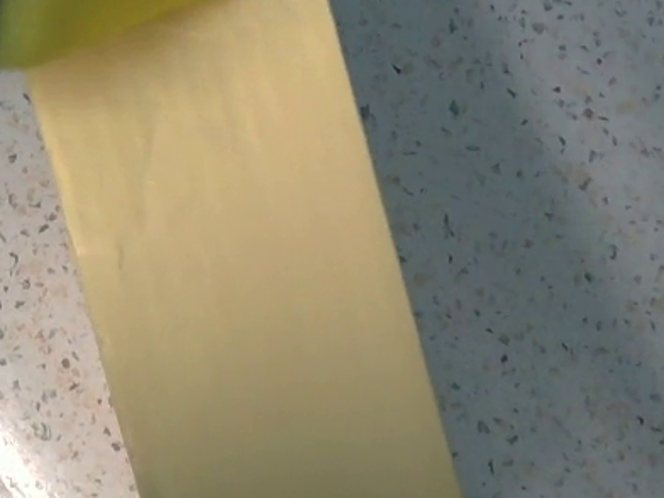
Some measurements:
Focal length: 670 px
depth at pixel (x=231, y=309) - 8.5 centimetres
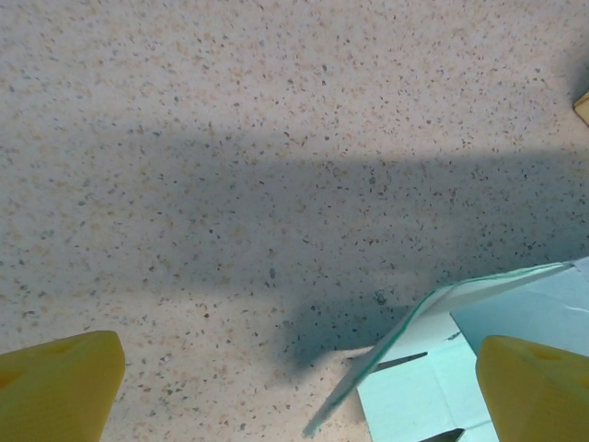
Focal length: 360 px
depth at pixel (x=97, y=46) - 21.7 centimetres
